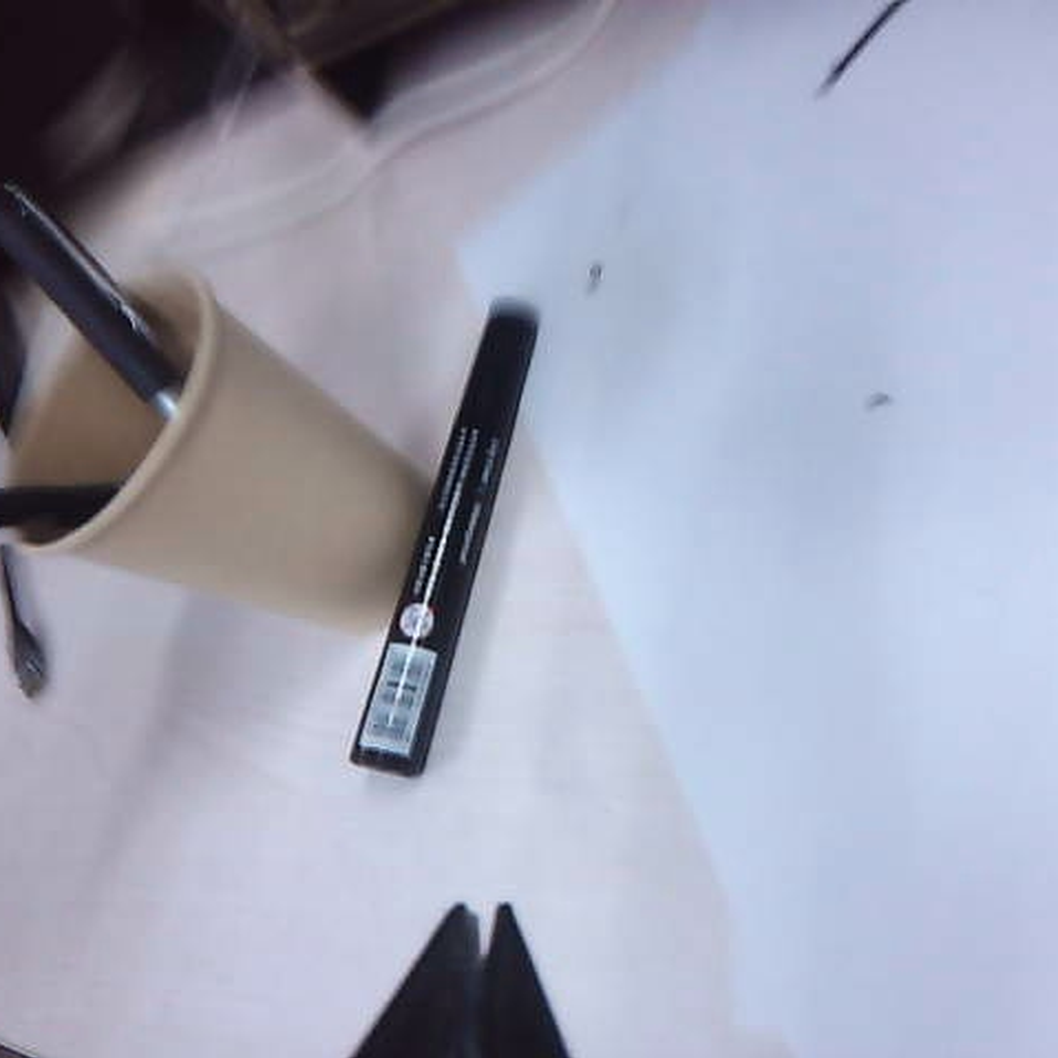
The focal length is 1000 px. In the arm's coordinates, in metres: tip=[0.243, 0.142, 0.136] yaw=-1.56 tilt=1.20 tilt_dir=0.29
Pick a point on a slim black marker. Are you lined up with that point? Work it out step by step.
Slim black marker: at (405, 701)
Going straight down, the gripper lands at: (899, 1035)
Offset right in the image: about -0.106 m
Offset up in the image: about 0.076 m
Image right, in the arm's axes = (cos(yaw), sin(yaw)) = (cos(-1.56), sin(-1.56)) = (0.011, -1.000)
Image up, in the arm's axes = (-sin(yaw), cos(yaw)) = (1.000, 0.011)
Move = offset right * image right + offset up * image up = -0.106 * (0.011, -1.000) + 0.076 * (1.000, 0.011) = (0.075, 0.107) m
New position = tip + move = (0.243, 0.142) + (0.075, 0.107) = (0.318, 0.249) m
Length of the move = sqrt(0.075^2 + 0.107^2) = 0.131 m
Lined up (within 0.02 m)? 0.131 >= 0.02, so no
